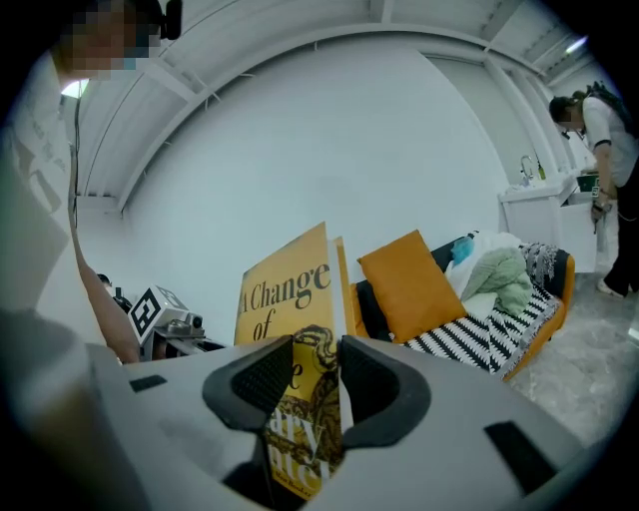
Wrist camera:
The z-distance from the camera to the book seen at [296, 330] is 114 millimeters.
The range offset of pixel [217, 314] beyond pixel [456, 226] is 318 millimeters.
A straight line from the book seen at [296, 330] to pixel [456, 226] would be 1182 millimeters long.
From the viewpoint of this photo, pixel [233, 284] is 1057 millimeters away.
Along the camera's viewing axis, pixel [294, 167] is 923 millimeters out.
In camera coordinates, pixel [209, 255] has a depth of 1060 millimeters.
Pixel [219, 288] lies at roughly 1080 millimeters from the camera.
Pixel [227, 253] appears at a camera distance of 1038 millimeters.
